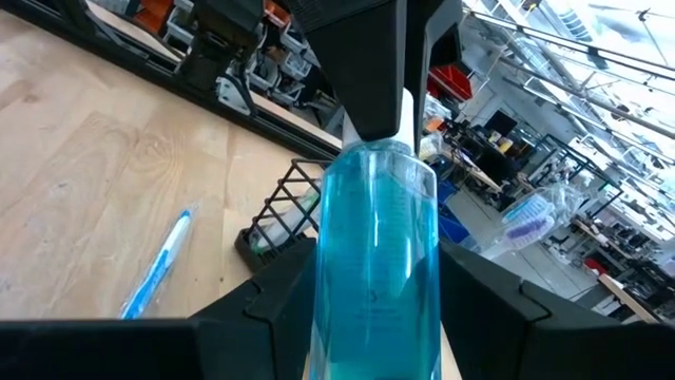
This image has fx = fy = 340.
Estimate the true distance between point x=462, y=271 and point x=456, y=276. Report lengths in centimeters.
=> 0.4 centimeters
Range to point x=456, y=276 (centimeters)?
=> 8.4 centimeters
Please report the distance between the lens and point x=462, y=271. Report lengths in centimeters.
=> 8.1 centimeters
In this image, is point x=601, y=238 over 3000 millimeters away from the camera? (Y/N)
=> Y
